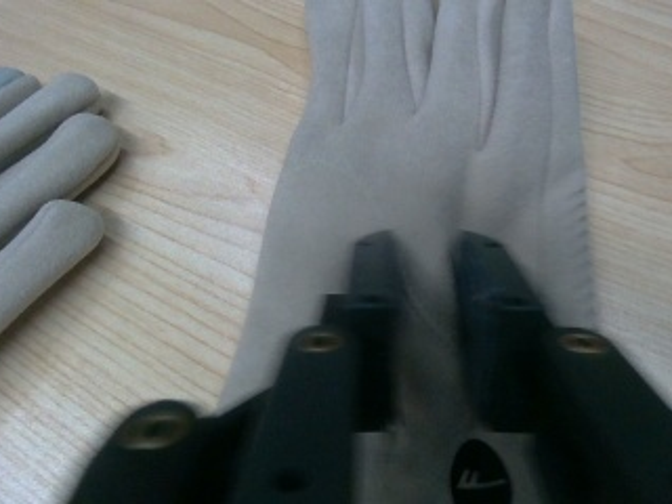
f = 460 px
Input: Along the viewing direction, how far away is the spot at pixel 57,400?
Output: 112 mm.
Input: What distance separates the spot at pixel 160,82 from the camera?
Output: 162 mm.
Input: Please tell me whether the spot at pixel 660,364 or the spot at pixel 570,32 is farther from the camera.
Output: The spot at pixel 570,32.
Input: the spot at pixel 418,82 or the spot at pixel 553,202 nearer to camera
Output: The spot at pixel 553,202.
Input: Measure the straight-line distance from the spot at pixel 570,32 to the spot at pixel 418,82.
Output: 58 mm.
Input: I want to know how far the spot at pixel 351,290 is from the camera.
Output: 80 mm.
